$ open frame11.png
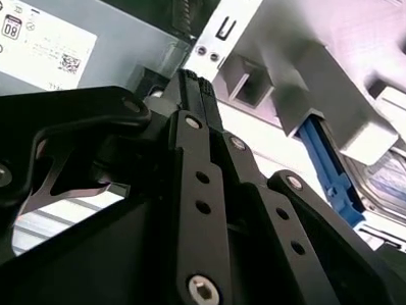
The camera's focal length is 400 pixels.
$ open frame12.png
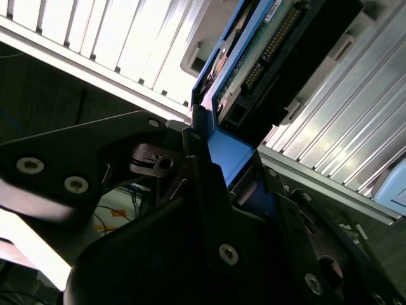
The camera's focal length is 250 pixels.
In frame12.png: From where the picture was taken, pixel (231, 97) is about 0.130 metres away.
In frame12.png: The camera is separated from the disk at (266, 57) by 0.114 metres.
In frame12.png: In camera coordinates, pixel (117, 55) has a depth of 0.382 metres.
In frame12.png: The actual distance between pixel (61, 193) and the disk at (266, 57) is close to 0.098 metres.
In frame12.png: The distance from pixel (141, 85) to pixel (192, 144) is 0.328 metres.
